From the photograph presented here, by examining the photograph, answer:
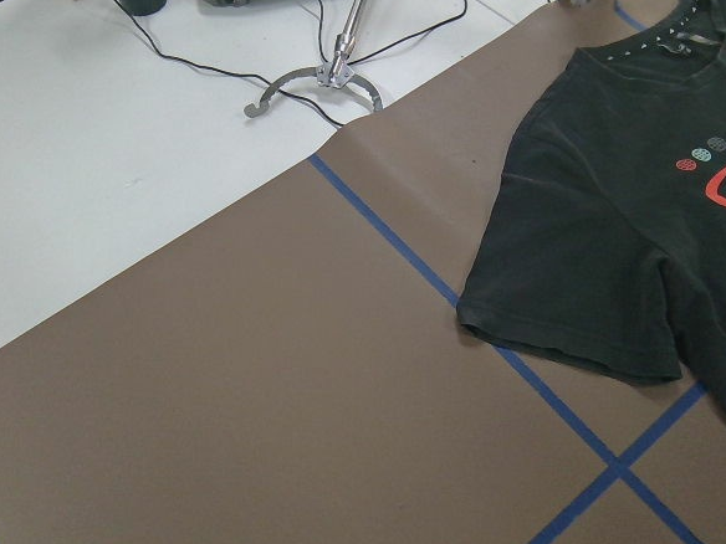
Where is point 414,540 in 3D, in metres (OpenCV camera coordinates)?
(0.037, 0.192, 0.408)

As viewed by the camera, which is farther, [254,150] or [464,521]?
[254,150]

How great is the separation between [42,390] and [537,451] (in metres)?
0.407

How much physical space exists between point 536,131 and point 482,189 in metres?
0.087

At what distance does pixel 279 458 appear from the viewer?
445 mm

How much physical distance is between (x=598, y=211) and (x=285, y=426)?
339 millimetres

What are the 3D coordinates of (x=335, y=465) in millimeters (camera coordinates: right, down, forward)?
(-21, 148, 440)

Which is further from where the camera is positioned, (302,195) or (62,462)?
(302,195)

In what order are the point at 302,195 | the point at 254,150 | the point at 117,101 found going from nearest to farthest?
the point at 302,195, the point at 254,150, the point at 117,101

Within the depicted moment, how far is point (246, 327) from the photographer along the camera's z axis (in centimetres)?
50.4

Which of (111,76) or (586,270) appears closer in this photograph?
(586,270)

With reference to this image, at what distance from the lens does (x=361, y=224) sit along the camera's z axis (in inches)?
21.62

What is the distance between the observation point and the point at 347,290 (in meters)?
0.515

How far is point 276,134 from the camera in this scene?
0.756 metres

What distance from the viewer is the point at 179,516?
0.430m

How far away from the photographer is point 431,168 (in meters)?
0.577

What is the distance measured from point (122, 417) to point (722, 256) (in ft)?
1.735

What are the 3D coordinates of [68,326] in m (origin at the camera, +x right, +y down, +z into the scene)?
(-0.261, 0.048, 0.517)

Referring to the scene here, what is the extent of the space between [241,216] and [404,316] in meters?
0.190

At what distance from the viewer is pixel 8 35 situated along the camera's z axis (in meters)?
0.903

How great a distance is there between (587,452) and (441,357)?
13.1 centimetres

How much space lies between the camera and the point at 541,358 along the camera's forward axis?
471 millimetres

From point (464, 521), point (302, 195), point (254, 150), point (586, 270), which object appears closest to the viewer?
point (464, 521)
